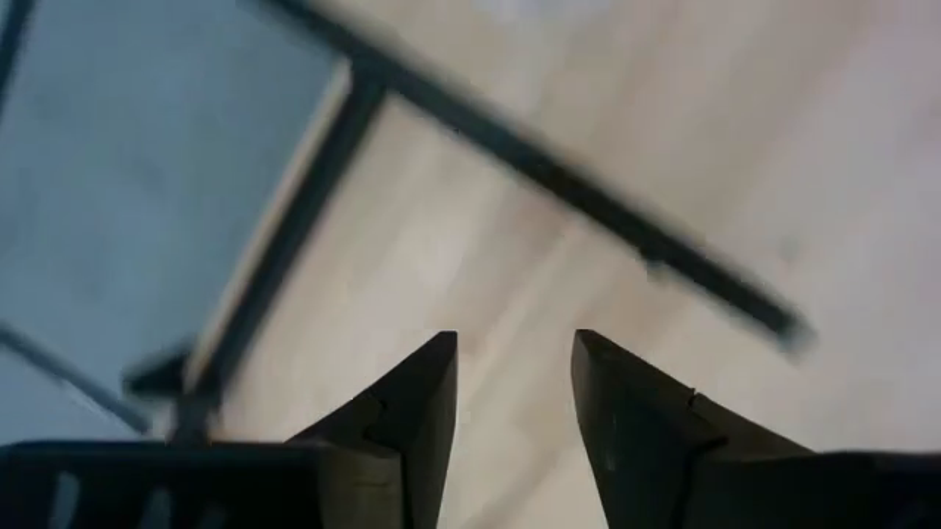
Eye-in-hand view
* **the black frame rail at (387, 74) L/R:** left
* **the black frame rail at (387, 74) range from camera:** 14 cm
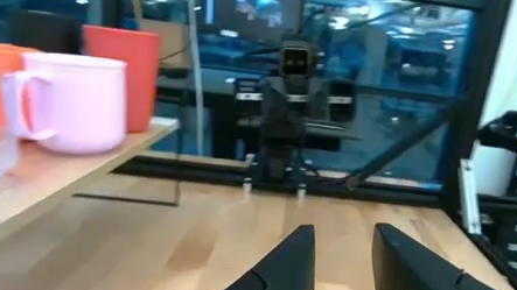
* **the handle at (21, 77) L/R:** left
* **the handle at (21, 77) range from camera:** 32 cm
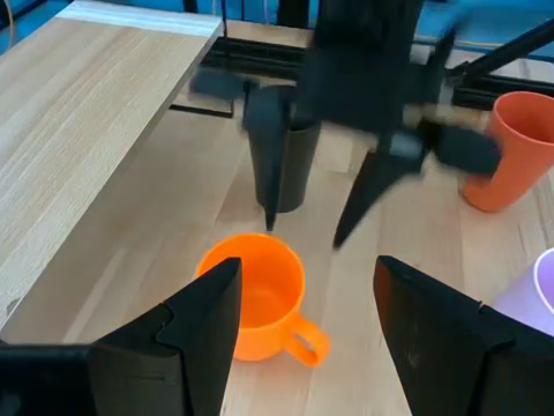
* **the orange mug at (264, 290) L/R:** left
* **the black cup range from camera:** 35 cm
